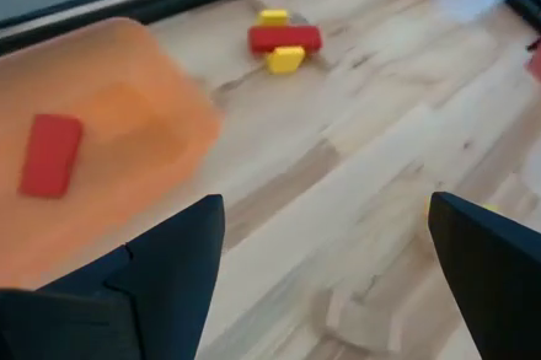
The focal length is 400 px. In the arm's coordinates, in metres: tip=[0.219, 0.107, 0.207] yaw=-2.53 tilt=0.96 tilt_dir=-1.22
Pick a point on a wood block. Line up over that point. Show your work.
Wood block: at (364, 327)
Spot straight below the gripper: (199, 323)
Error right in the picture ~ 0.133 m
Error up in the picture ~ 0.003 m
Picture right, in the arm's axes = (cos(yaw), sin(yaw)) = (cos(-2.53), sin(-2.53)) = (-0.819, -0.574)
Picture up, in the arm's axes = (-sin(yaw), cos(yaw)) = (0.574, -0.819)
Move = error right * picture right + error up * picture up = 0.133 * (-0.819, -0.574) + 0.003 * (0.574, -0.819) = (-0.107, -0.079) m
New position = tip + move = (0.219, 0.107) + (-0.107, -0.079) = (0.112, 0.028) m
Distance to move = sqrt((-0.107)**2 + (-0.079)**2) = 0.133 m
Lined up before moving (within 0.02 m)? 0.133 >= 0.02, so no
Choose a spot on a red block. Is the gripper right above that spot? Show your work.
Red block: at (55, 130)
Spot straight below the gripper: (199, 323)
Error right in the picture ~ -0.125 m
Error up in the picture ~ 0.123 m
Picture right, in the arm's axes = (cos(yaw), sin(yaw)) = (cos(-2.53), sin(-2.53)) = (-0.819, -0.574)
Picture up, in the arm's axes = (-sin(yaw), cos(yaw)) = (0.574, -0.819)
Move = error right * picture right + error up * picture up = -0.125 * (-0.819, -0.574) + 0.123 * (0.574, -0.819) = (0.173, -0.029) m
New position = tip + move = (0.219, 0.107) + (0.173, -0.029) = (0.392, 0.078) m
Distance to move = sqrt(0.173**2 + (-0.029)**2) = 0.175 m
Lined up (within 0.02 m)? 0.175 >= 0.02, so no
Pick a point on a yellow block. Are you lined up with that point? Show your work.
Yellow block: at (284, 59)
Spot straight below the gripper: (199, 323)
Error right in the picture ~ 0.052 m
Error up in the picture ~ 0.247 m
Picture right, in the arm's axes = (cos(yaw), sin(yaw)) = (cos(-2.53), sin(-2.53)) = (-0.819, -0.574)
Picture up, in the arm's axes = (-sin(yaw), cos(yaw)) = (0.574, -0.819)
Move = error right * picture right + error up * picture up = 0.052 * (-0.819, -0.574) + 0.247 * (0.574, -0.819) = (0.099, -0.232) m
New position = tip + move = (0.219, 0.107) + (0.099, -0.232) = (0.318, -0.125) m
Distance to move = sqrt(0.099**2 + (-0.232)**2) = 0.252 m
Lined up (within 0.02 m)? 0.252 >= 0.02, so no
